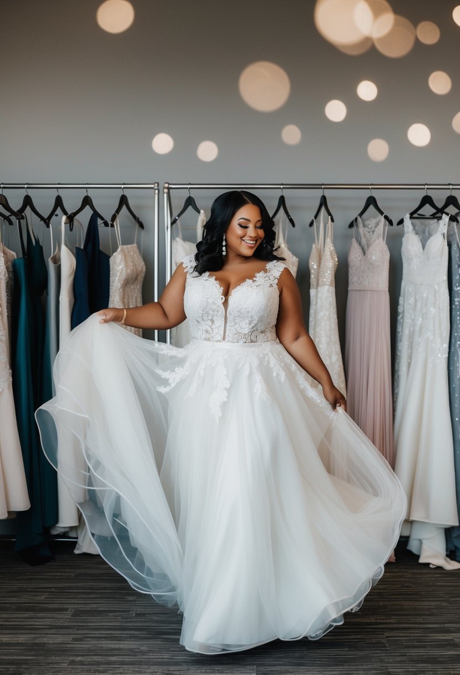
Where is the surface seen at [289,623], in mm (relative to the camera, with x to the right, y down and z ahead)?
(216, 1039, 2252)

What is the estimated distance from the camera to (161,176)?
389 cm

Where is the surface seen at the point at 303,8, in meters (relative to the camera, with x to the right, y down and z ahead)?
(0.46, -2.07, 3.90)

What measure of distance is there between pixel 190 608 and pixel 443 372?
191cm

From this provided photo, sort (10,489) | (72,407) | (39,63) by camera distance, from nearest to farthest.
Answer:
(72,407) < (10,489) < (39,63)

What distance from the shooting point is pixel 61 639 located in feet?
8.07

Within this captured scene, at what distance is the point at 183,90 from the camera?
389 centimetres

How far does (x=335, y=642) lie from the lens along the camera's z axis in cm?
247

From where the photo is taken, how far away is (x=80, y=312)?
3.36 metres

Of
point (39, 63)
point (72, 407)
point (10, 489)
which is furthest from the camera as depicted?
point (39, 63)

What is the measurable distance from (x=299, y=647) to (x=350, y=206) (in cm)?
259

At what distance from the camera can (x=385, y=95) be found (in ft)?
12.9

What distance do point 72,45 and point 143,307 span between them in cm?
201

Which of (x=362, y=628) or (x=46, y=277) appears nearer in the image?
(x=362, y=628)

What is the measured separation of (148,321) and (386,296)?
58.6 inches

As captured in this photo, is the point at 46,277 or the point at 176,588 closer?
the point at 176,588

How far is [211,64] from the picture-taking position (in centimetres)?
388

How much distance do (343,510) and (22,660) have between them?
1.33 m

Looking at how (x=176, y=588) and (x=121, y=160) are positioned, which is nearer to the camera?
(x=176, y=588)

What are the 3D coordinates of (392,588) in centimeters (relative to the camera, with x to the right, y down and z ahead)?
(80, 123, 304)

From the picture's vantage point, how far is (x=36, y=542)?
10.9ft

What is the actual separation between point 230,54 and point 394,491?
284cm

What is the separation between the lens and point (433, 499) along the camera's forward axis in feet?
11.1
